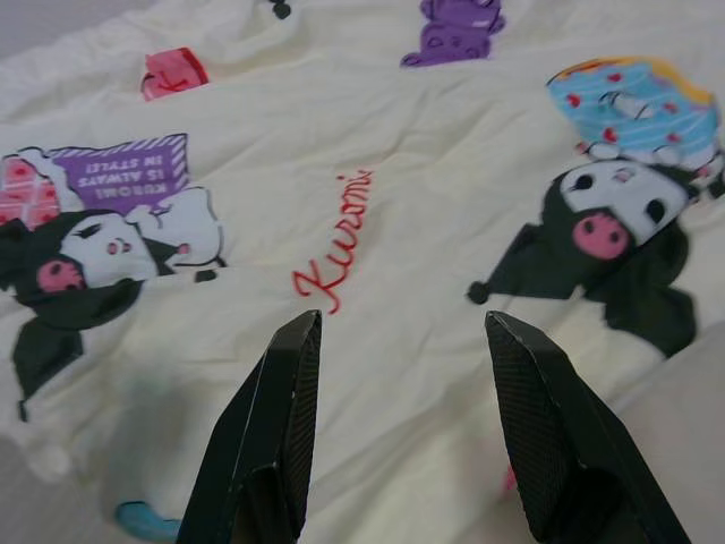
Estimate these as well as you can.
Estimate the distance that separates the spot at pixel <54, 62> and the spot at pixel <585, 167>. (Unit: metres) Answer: 0.535 metres
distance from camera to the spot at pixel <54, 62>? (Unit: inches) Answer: 19.2 inches
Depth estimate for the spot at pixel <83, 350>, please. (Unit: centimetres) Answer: 36.1 centimetres
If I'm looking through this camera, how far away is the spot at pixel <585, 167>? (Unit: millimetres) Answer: 376 millimetres
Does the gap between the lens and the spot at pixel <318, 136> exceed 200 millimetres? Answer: Yes
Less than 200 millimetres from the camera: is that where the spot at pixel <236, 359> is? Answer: No
